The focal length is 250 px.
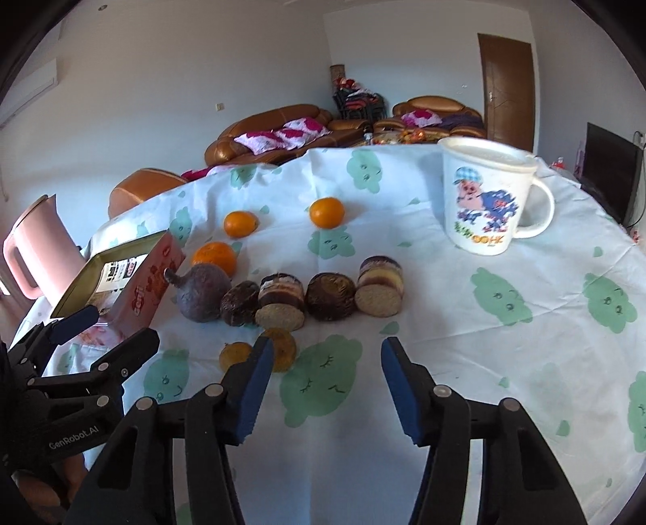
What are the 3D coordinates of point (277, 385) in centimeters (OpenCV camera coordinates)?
(-3.1, 6.8, 14.4)

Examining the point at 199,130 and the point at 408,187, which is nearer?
the point at 408,187

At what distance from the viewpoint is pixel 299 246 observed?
25.6cm

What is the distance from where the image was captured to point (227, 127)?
2315mm

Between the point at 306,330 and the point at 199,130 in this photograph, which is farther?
the point at 199,130

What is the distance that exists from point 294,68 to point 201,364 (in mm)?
4116

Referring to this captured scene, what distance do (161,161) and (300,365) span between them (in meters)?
2.656

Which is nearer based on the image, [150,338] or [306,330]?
[150,338]

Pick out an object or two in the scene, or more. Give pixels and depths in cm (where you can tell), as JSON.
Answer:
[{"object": "white cartoon mug", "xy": [489, 198], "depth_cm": 16.3}, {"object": "small yellow fruit", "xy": [282, 347], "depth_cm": 14.4}, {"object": "passion fruit", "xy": [201, 292], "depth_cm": 17.1}, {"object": "pink jug", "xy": [34, 246]}]

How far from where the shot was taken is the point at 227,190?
31.6 centimetres

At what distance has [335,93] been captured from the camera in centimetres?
326.9

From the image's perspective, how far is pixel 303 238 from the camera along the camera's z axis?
268mm

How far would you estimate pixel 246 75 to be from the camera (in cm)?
220.0

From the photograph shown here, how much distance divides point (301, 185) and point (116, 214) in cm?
167.6

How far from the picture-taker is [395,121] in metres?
2.802

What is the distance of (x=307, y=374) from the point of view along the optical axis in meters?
0.146

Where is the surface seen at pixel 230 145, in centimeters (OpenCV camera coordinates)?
(-96.9, -135.7, 213.7)

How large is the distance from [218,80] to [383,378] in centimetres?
322.2
